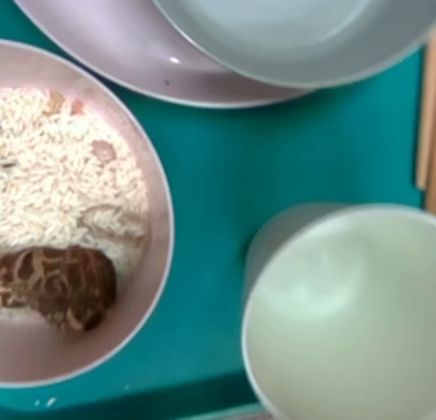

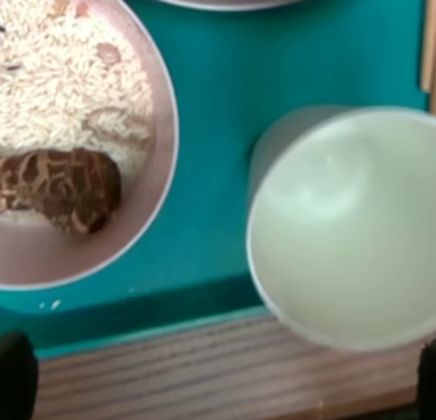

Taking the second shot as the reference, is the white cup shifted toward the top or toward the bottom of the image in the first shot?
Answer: toward the bottom
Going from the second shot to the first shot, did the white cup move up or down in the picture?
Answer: down
